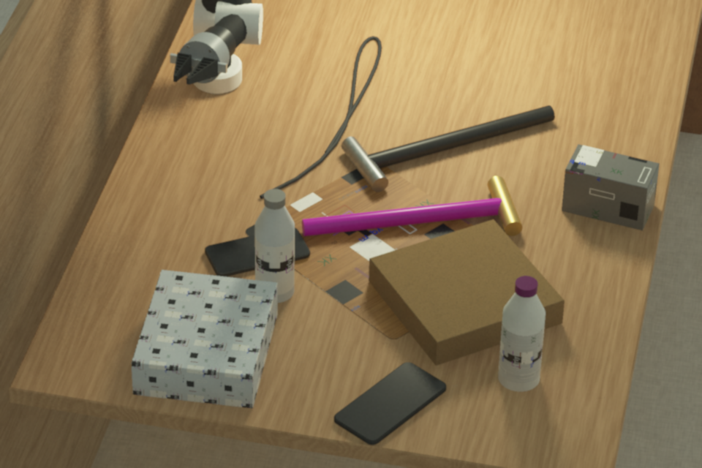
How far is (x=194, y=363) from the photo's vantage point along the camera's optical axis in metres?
3.438

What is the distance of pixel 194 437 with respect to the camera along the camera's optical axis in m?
4.329

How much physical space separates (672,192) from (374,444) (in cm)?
161.9

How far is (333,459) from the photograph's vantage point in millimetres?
4294

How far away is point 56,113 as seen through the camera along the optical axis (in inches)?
147.42

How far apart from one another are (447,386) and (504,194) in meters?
0.403

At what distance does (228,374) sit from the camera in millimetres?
3423

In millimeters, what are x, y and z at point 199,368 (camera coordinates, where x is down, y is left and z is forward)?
(179, 203, 3430)

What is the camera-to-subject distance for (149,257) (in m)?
3.701

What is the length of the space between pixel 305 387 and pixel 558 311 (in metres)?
0.377

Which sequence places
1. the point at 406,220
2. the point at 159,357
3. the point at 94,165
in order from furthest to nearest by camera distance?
1. the point at 94,165
2. the point at 406,220
3. the point at 159,357

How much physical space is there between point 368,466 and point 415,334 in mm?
765

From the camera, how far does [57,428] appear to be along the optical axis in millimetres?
4014

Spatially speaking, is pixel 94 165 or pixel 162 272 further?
pixel 94 165

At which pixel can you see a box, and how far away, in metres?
(458, 289), 3.589 metres

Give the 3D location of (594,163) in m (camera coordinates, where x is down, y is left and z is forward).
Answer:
(-0.103, -0.356, 3.762)

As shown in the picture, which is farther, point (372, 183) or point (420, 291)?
point (372, 183)

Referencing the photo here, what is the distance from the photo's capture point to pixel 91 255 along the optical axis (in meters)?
3.701
